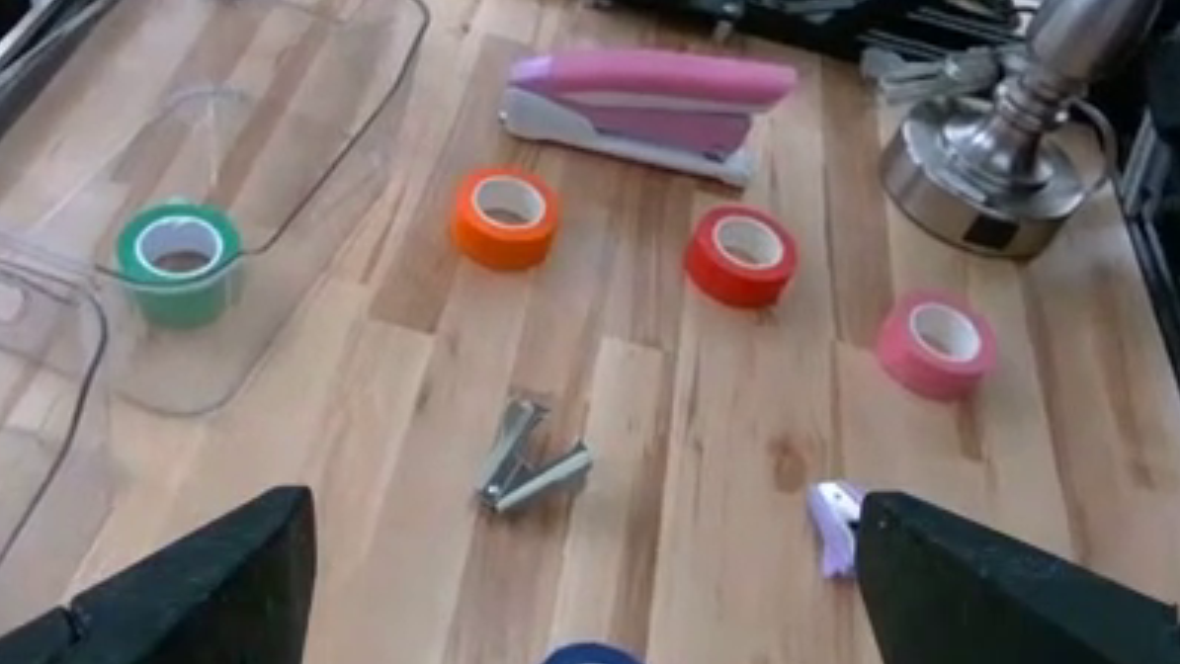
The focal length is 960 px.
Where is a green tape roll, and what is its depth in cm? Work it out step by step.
Pixel: (179, 244)
Edge pixels: (177, 206), (177, 327)
Size in pixels = 327 - 206 = 121 px
True size ≈ 6.2 cm
Depth = focal length * true size / size in pixels = 960 * 6.2 / 121 = 49.2 cm
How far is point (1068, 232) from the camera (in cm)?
66.9
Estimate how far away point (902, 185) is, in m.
0.65
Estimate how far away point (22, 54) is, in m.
0.58
